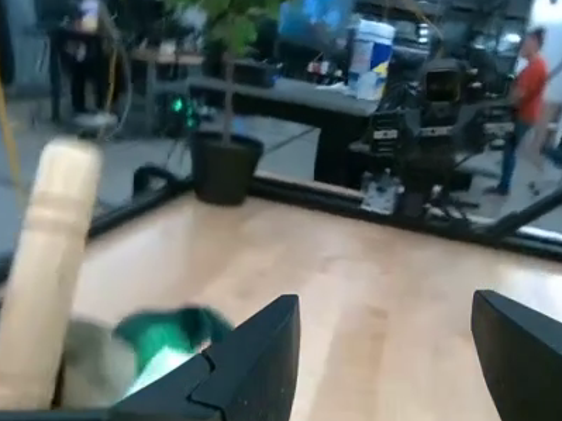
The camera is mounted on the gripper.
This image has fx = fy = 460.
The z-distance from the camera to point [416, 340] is 432 mm.
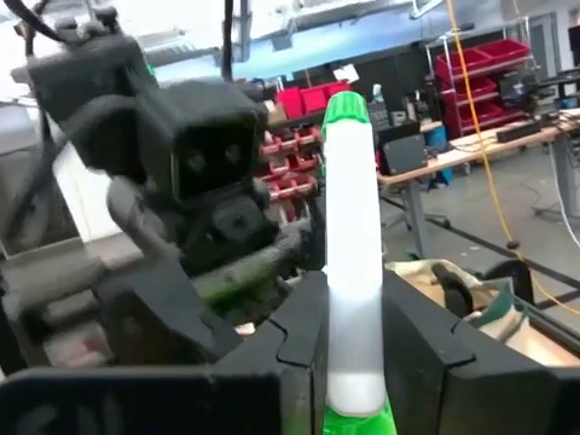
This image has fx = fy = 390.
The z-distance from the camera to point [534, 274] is 2285 mm.
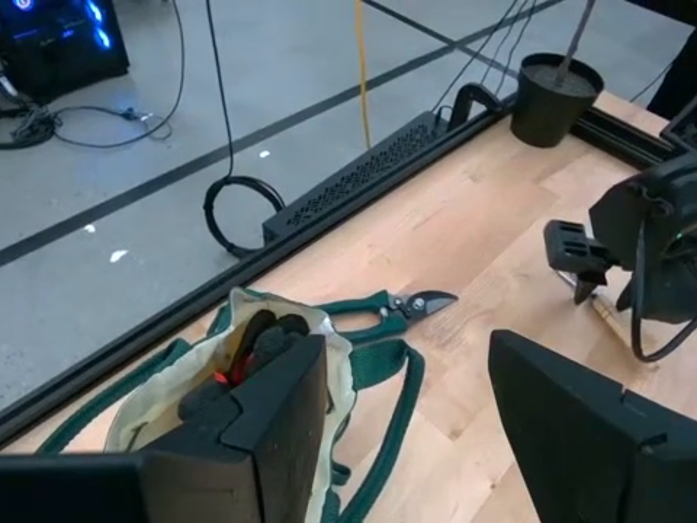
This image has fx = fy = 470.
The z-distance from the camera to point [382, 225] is 575 mm.
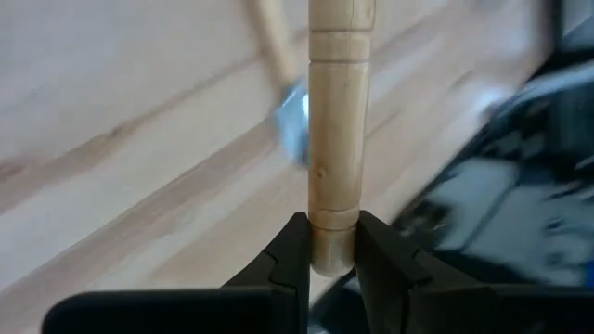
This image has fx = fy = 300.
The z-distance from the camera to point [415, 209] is 354 mm.
